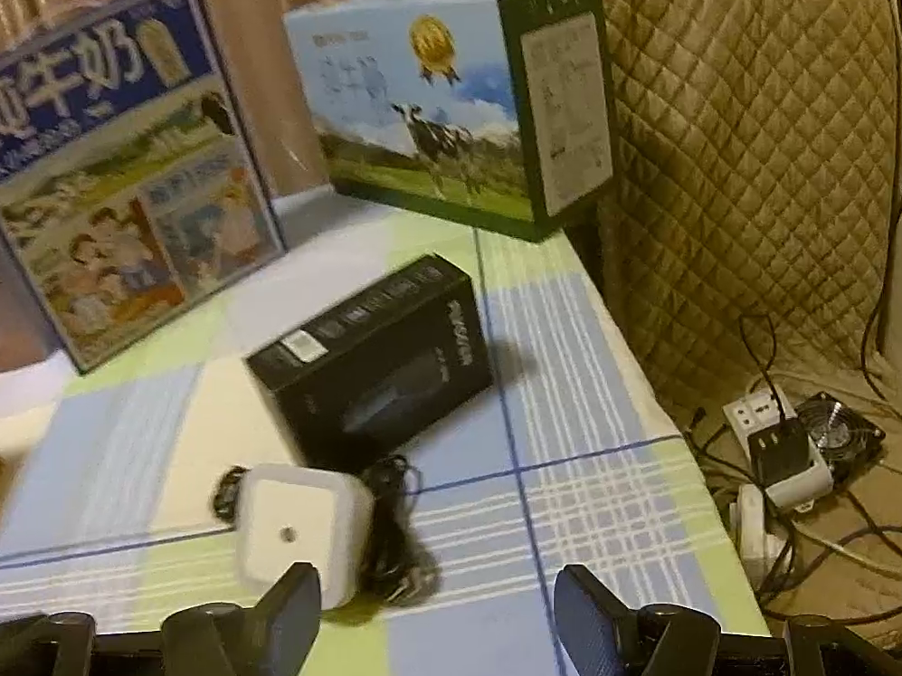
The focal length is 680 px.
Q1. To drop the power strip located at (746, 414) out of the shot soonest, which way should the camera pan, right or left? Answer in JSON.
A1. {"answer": "left"}

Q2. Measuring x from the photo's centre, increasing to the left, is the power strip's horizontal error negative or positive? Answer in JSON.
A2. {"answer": "negative"}

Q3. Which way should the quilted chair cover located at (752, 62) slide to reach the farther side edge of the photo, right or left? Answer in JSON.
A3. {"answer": "left"}

